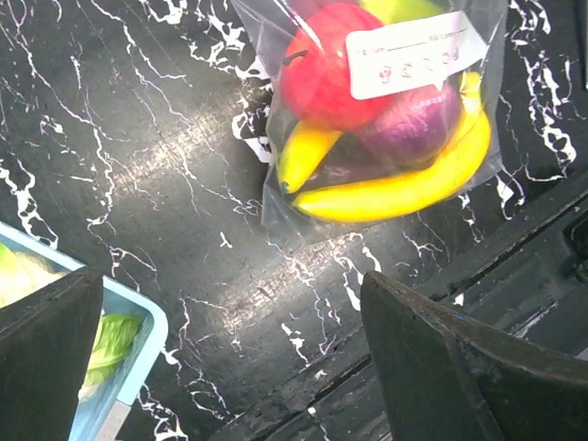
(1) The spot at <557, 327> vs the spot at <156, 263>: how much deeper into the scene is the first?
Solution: Looks like 101 mm.
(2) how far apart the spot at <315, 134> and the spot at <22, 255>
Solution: Looks like 213 mm.
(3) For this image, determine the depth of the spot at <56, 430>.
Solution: Roughly 107 mm.
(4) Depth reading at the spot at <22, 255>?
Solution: Depth: 274 mm.
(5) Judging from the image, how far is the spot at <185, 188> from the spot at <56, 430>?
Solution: Just about 283 mm.
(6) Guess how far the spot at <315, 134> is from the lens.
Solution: Estimated at 333 mm.
